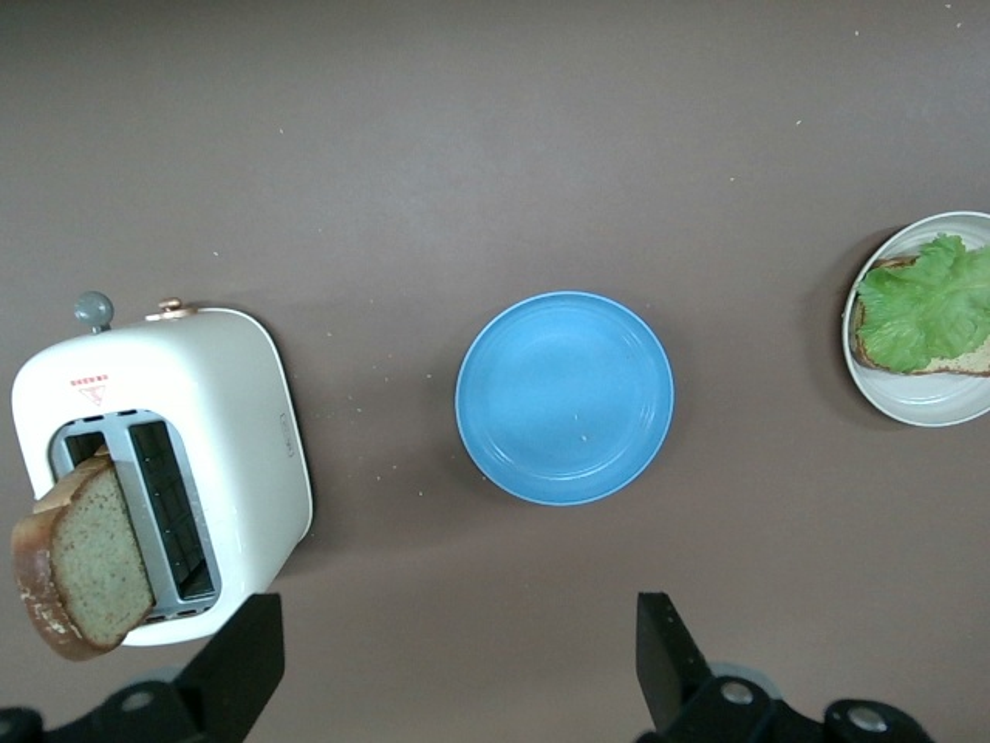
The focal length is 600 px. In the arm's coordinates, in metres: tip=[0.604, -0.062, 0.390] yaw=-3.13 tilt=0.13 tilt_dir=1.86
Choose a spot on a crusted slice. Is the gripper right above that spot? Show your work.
Crusted slice: pixel (78, 565)
Where the gripper would land: (472, 356)
Offset right in the picture ≈ -0.233 m
Offset up in the picture ≈ -0.081 m
Picture right, in the arm's axes = (cos(yaw), sin(yaw)) = (cos(-3.13), sin(-3.13)) = (-1.000, -0.012)
Picture up, in the arm's axes = (-sin(yaw), cos(yaw)) = (0.012, -1.000)
Move = offset right * picture right + offset up * picture up = -0.233 * (-1.000, -0.012) + (-0.081) * (0.012, -1.000) = (0.232, 0.084) m
Goal = tip + move = (0.604, -0.062) + (0.232, 0.084) = (0.836, 0.022) m
Distance to move = sqrt(0.232^2 + 0.084^2) = 0.247 m
Lined up (within 0.02 m)? 0.247 >= 0.02, so no
